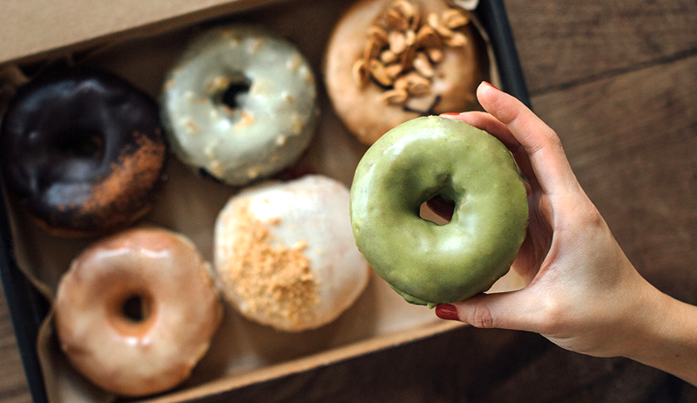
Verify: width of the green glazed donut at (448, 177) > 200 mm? no
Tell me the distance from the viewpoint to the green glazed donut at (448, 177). 28.2 cm
